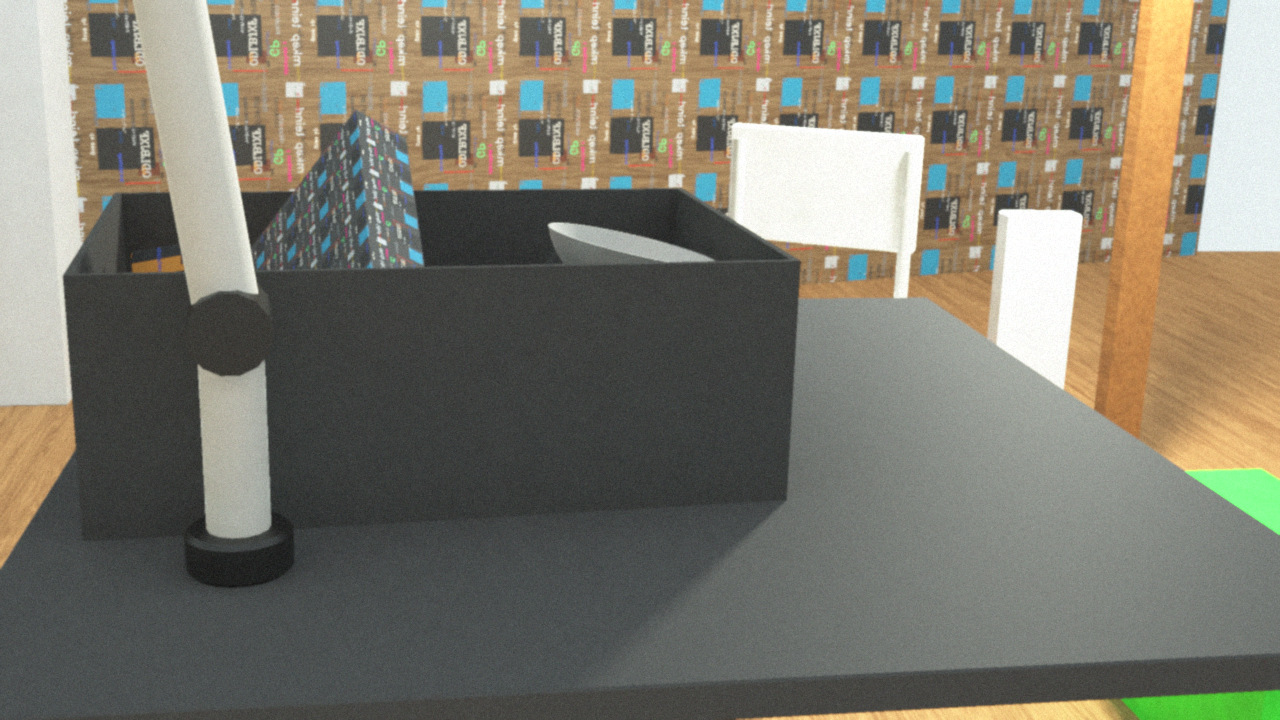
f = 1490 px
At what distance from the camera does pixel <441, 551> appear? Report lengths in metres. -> 1.20 metres.
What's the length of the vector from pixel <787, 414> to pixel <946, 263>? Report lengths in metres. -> 4.76 metres.
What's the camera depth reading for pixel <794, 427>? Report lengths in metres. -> 1.55 metres.
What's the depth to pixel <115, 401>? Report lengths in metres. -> 1.18 metres.
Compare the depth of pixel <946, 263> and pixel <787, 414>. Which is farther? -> Pixel <946, 263>.
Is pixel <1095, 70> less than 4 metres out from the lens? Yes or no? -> No.
